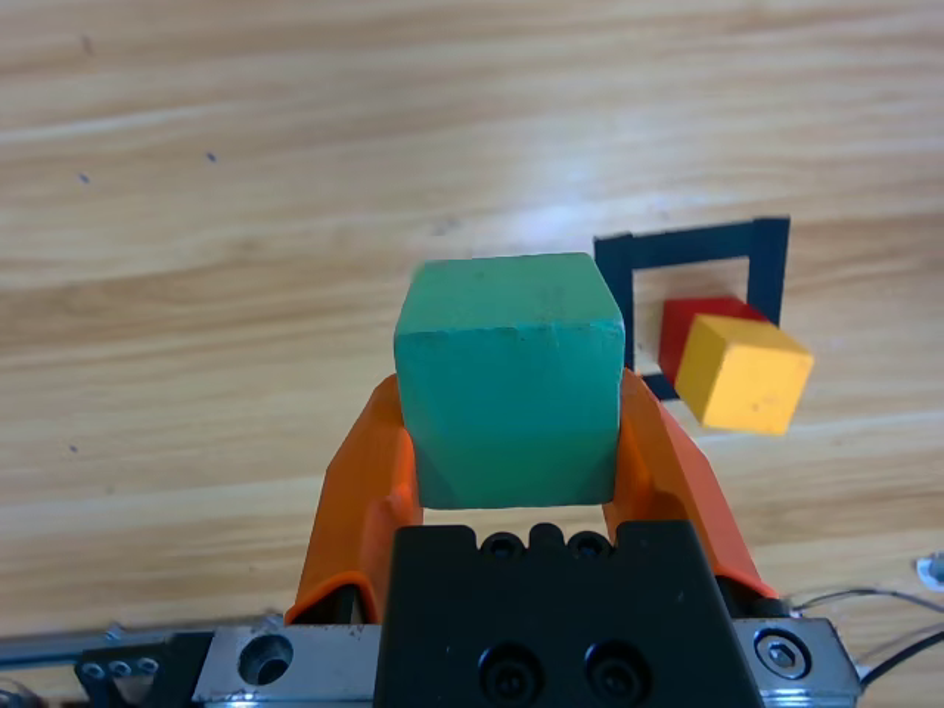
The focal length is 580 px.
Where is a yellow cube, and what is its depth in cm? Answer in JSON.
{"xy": [742, 372], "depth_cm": 24.9}
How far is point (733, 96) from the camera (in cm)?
27.7
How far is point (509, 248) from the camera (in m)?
0.307
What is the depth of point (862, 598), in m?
0.408
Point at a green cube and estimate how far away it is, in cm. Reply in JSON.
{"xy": [509, 345], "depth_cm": 10.1}
